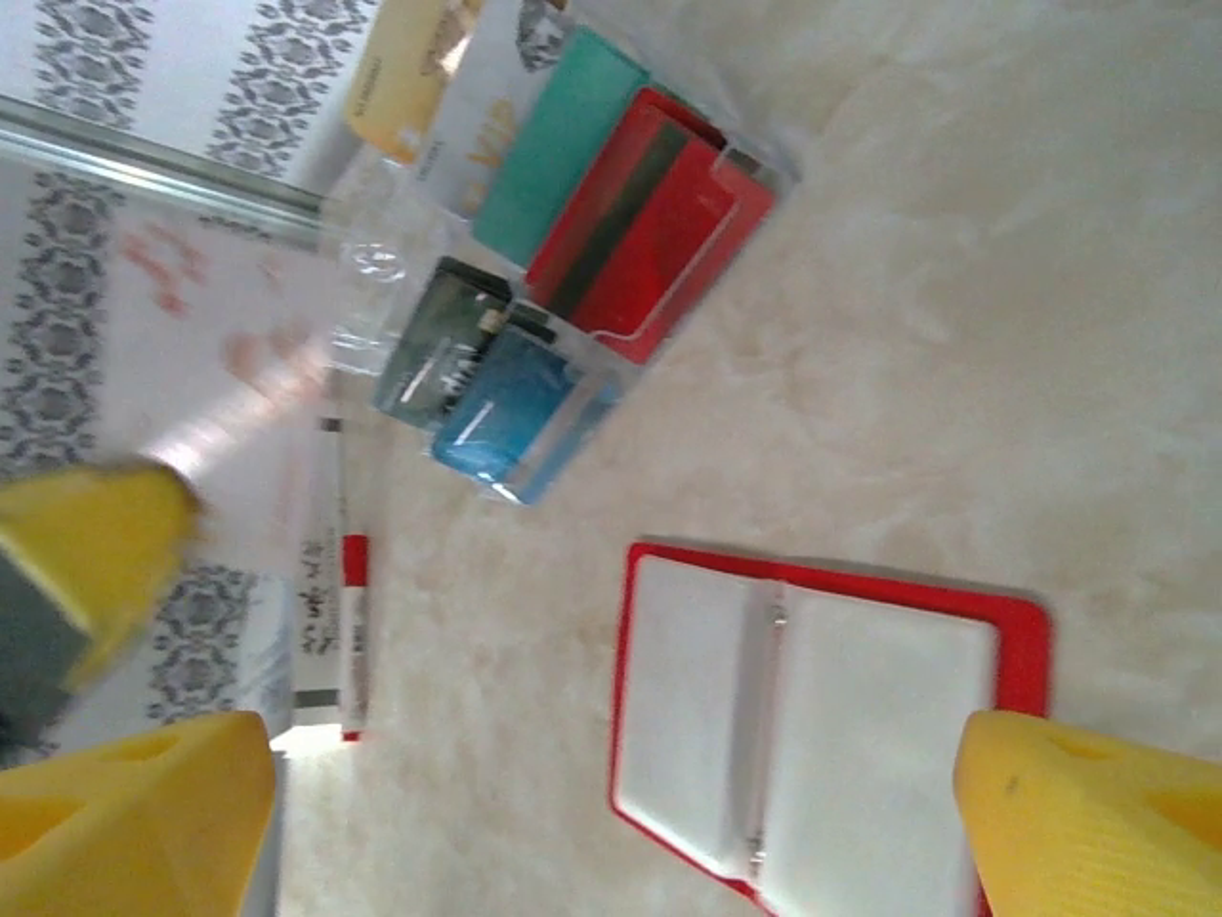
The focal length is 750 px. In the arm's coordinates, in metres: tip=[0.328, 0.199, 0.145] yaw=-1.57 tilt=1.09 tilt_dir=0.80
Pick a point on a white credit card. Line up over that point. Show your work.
White credit card: pixel (510, 56)
Spot straight below the gripper: (1085, 693)
Offset right in the image ≈ -0.120 m
Offset up in the image ≈ 0.210 m
Image right, in the arm's axes = (cos(yaw), sin(yaw)) = (cos(-1.57), sin(-1.57)) = (0.001, -1.000)
Image up, in the arm's axes = (-sin(yaw), cos(yaw)) = (1.000, 0.001)
Move = offset right * image right + offset up * image up = -0.120 * (0.001, -1.000) + 0.210 * (1.000, 0.001) = (0.210, 0.120) m
Target = tip + move = (0.328, 0.199) + (0.210, 0.120) = (0.538, 0.319) m
Distance to move = sqrt(0.210^2 + 0.120^2) = 0.242 m
Lined up to begin with (within 0.02 m)? 0.242 >= 0.02, so no
